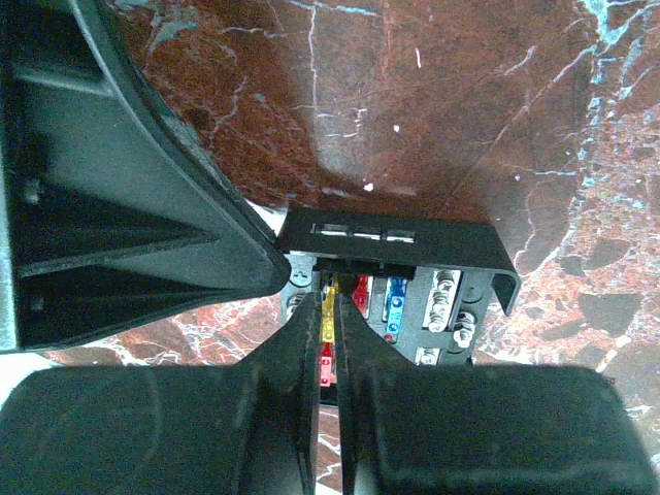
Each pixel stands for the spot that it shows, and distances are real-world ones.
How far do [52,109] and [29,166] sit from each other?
0.042 feet

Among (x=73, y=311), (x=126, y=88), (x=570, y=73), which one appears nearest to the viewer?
(x=126, y=88)

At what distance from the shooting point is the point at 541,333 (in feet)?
0.617

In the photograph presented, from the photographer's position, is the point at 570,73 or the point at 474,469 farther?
the point at 570,73

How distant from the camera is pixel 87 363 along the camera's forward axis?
240 mm

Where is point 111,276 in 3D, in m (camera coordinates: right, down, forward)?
(-0.058, 0.007, 0.106)

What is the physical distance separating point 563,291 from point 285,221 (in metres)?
0.123

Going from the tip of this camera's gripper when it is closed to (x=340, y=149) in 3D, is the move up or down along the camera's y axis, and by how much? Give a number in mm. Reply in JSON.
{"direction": "up", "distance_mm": 56}

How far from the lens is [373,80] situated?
0.445 ft

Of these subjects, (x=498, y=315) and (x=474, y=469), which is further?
(x=498, y=315)

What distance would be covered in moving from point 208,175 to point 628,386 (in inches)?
8.73

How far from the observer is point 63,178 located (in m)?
0.087

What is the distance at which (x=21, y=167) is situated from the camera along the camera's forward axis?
78 millimetres

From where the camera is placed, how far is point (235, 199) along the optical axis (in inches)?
4.69

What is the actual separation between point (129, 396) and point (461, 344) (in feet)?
0.486

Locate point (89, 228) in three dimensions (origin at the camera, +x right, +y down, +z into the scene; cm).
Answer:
(-5.8, -0.5, 9.5)

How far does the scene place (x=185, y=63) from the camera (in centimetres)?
13.9

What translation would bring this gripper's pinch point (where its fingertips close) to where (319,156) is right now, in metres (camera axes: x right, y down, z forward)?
(0.001, -0.054, 0.004)

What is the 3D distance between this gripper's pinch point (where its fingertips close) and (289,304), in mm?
25

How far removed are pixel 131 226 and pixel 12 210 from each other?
0.027m

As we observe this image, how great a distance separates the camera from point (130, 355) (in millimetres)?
231

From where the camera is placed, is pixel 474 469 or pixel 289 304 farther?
pixel 289 304

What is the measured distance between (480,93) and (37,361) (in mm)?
281

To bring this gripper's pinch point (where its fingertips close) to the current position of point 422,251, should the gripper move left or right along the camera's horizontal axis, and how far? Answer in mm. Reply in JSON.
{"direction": "right", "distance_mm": 37}

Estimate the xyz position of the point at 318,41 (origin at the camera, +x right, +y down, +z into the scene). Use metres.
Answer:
(-0.005, -0.068, 0.131)

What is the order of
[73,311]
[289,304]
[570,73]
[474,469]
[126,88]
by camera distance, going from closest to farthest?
[474,469] → [126,88] → [73,311] → [570,73] → [289,304]

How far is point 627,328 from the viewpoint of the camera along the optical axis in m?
0.181
